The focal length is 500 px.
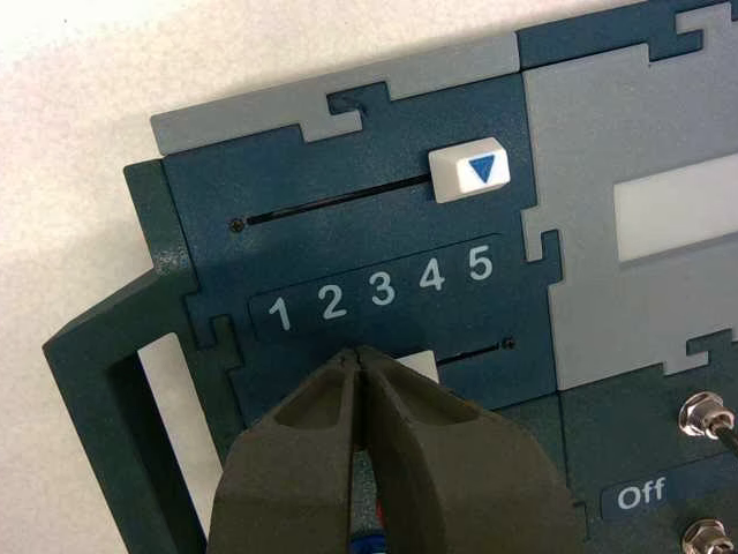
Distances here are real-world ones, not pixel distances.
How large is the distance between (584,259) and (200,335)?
0.12 metres

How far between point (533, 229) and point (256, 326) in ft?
0.28

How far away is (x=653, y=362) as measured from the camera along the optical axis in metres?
0.17

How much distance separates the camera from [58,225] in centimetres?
20.1

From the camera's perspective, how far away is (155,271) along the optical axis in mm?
137

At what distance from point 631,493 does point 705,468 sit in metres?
0.03

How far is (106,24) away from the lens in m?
0.19

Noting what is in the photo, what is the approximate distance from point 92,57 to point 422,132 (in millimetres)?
143

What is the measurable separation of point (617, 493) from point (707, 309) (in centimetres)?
7.0

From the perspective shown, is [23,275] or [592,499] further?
[23,275]

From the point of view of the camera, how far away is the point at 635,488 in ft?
0.60

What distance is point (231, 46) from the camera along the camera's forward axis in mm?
198

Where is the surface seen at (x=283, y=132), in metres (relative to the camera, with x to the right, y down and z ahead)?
(-0.022, -0.038, 0.128)

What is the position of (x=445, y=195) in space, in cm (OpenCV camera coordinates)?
(2.0, -2.1, 13.3)

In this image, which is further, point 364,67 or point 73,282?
point 73,282

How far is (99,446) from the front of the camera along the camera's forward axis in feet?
0.46

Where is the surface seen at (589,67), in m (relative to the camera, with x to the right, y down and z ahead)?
(0.060, -0.057, 0.141)

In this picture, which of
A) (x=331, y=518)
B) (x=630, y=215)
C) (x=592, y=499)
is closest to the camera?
(x=331, y=518)

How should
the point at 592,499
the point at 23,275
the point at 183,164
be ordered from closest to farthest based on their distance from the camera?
the point at 183,164
the point at 592,499
the point at 23,275

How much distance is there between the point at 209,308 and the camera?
0.444 ft

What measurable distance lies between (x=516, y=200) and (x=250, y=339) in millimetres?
85

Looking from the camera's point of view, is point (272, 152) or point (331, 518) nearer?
point (331, 518)

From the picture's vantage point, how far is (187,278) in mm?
132
